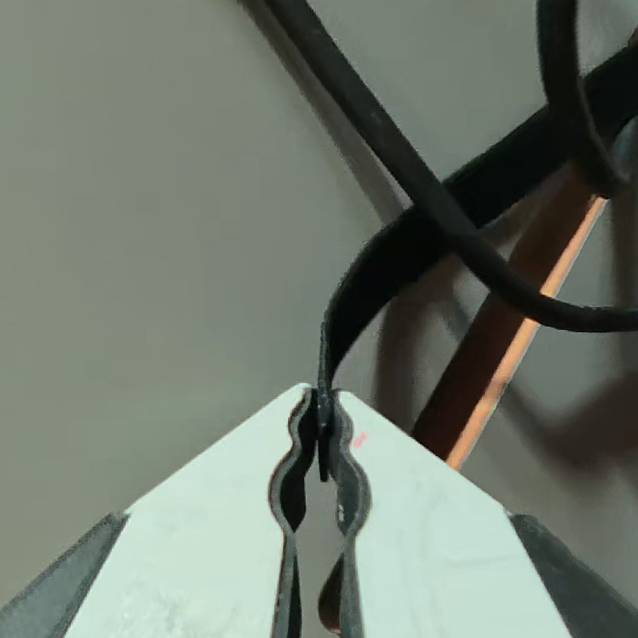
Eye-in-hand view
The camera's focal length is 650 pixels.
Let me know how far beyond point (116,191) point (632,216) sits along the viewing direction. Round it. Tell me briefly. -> The depth of point (632,216) exceeds that of point (116,191) by 3 inches.
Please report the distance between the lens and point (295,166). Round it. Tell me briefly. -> From the lens, point (295,166) is about 7 inches away.
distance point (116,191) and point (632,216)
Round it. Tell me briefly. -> The direct distance between point (116,191) and point (632,216) works out to 6 inches.
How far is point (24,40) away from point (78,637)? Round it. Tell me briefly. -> Point (78,637) lies at a distance from point (24,40) of about 5 inches.
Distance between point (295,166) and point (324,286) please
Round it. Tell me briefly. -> In the real scene, point (295,166) and point (324,286) are separated by 1 inch, point to point.
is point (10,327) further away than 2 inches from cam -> yes
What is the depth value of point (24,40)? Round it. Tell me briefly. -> The estimated depth of point (24,40) from the camera is 6 inches.
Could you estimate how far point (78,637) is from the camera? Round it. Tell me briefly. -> From the lens, point (78,637) is about 3 inches away.
